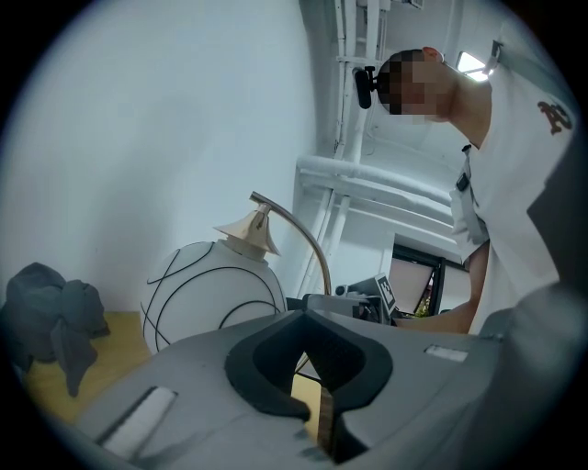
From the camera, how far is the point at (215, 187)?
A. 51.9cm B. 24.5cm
A. 51.9cm
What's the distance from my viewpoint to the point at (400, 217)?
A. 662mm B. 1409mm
B. 1409mm
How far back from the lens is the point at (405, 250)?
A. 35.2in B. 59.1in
B. 59.1in
